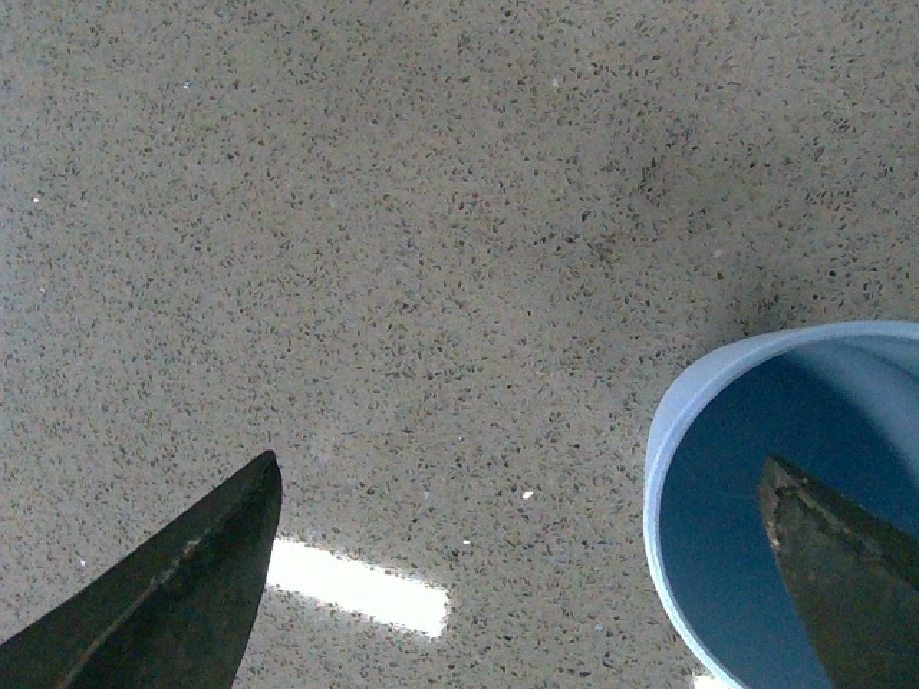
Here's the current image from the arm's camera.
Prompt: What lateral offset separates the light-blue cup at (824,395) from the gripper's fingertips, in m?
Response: 0.115 meters to the right.

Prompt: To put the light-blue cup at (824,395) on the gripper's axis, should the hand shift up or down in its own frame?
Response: Down.

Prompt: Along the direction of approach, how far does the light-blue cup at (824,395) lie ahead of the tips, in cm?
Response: 8.1 centimeters.

